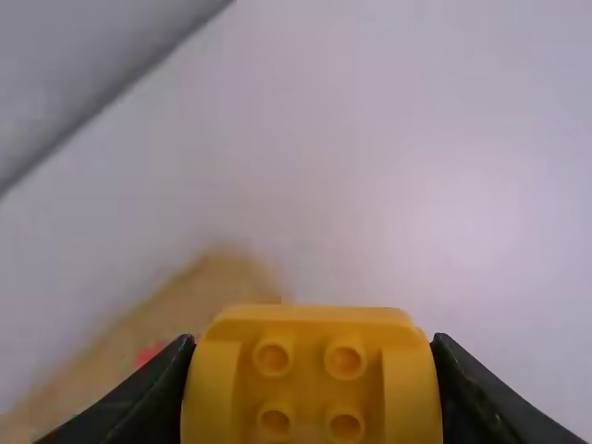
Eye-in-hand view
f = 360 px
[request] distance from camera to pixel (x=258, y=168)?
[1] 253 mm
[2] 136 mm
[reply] 1
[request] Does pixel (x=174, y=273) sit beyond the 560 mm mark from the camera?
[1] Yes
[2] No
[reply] 2
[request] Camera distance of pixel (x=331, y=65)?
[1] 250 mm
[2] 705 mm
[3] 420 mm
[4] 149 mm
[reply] 1
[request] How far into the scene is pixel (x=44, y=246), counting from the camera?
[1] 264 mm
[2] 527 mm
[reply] 1
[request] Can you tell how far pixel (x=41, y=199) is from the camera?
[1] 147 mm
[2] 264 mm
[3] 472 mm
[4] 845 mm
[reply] 2
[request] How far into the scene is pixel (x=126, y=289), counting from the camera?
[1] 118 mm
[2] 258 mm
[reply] 2
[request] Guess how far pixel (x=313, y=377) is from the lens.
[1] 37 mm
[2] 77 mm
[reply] 2
